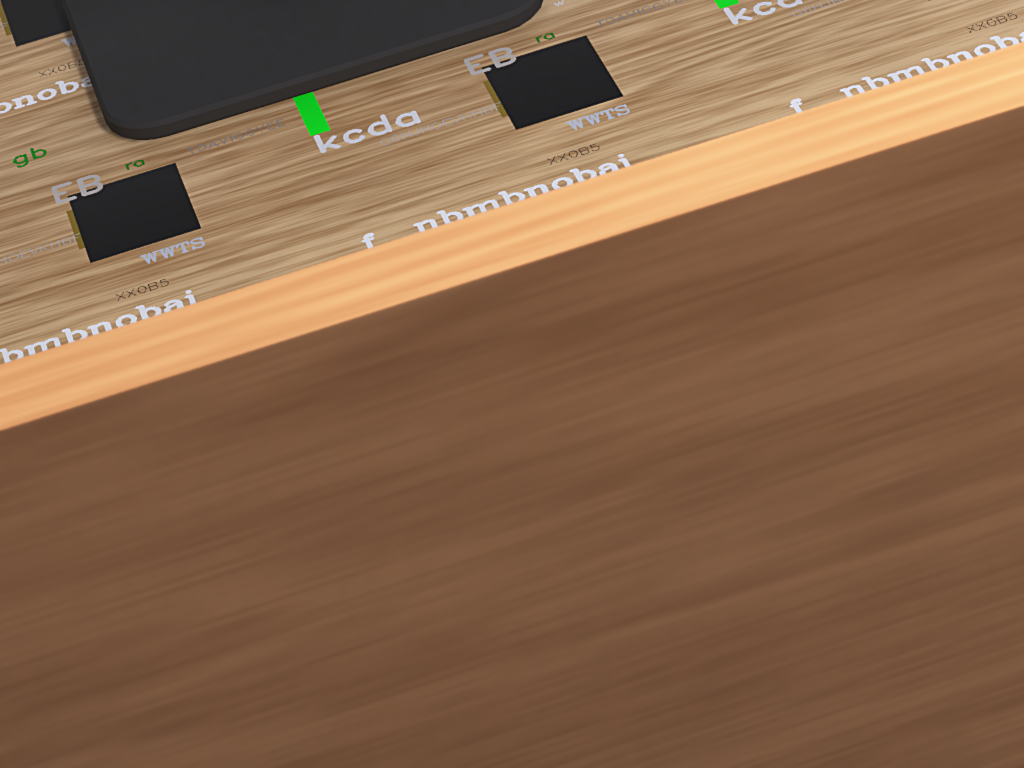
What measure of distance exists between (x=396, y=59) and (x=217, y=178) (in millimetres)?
110

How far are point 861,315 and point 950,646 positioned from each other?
0.305 feet

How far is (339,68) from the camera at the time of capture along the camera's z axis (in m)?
1.64

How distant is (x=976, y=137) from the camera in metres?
0.66

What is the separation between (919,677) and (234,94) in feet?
3.11

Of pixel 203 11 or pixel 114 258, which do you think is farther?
pixel 203 11

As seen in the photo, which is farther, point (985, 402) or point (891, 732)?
point (891, 732)

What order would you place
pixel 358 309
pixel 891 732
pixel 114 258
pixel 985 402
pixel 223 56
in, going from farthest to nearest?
pixel 223 56, pixel 114 258, pixel 891 732, pixel 985 402, pixel 358 309

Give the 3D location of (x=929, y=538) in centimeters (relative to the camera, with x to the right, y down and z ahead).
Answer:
(8.6, 3.2, 71.1)

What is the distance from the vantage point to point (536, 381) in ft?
2.16

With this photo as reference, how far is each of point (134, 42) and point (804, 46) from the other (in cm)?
33.2

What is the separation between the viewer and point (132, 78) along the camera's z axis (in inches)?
65.40

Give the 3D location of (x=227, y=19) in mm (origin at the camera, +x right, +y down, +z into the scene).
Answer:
(-139, -178, 1689)

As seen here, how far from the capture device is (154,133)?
163.0 centimetres

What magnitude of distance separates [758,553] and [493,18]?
0.97 m

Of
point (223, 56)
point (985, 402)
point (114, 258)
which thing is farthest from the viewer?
point (223, 56)

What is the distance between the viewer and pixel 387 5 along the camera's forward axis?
1.67m

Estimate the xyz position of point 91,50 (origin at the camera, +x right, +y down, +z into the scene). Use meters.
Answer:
(-0.205, -0.163, 1.688)

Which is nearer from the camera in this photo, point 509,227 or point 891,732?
point 509,227

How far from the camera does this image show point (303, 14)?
66.13 inches

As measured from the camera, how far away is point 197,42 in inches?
66.01

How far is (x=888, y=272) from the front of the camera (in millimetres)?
668

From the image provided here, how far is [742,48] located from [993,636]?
90.0 centimetres
